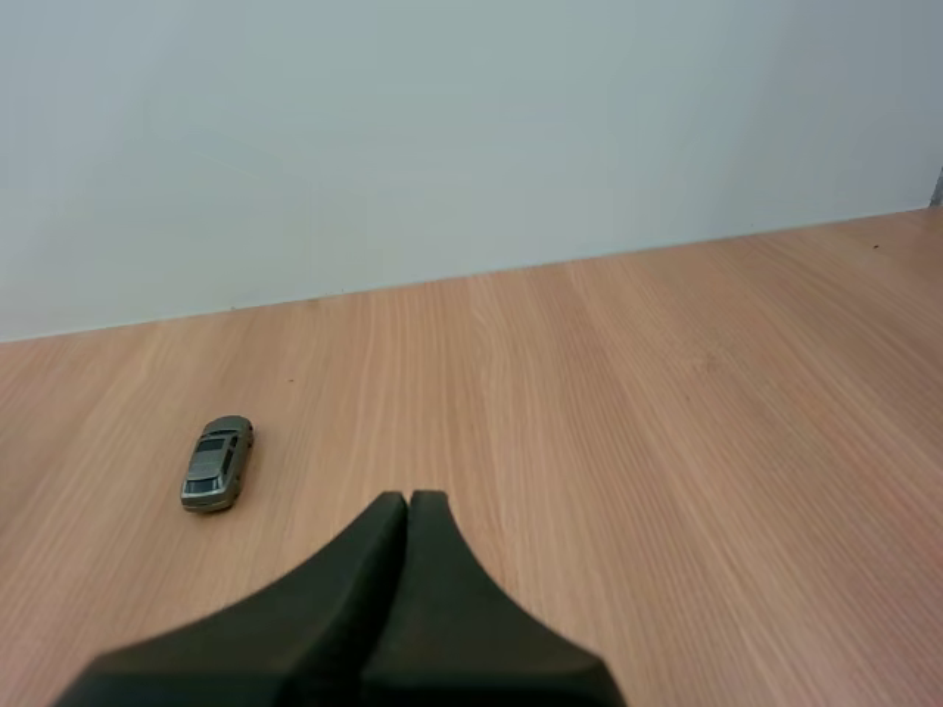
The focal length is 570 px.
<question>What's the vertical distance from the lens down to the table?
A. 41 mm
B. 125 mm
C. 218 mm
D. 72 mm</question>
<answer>C</answer>
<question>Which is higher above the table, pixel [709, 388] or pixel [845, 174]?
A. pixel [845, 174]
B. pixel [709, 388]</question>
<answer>A</answer>
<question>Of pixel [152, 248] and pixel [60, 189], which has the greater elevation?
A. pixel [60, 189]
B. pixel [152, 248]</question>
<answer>A</answer>
